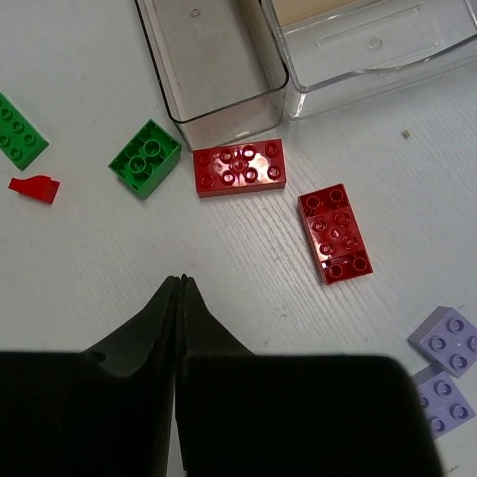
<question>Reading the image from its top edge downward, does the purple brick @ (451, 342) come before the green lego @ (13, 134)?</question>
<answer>no</answer>
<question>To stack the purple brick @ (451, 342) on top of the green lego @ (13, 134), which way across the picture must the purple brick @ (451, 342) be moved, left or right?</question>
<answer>left</answer>
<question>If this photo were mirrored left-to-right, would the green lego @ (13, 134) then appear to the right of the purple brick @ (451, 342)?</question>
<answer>yes</answer>
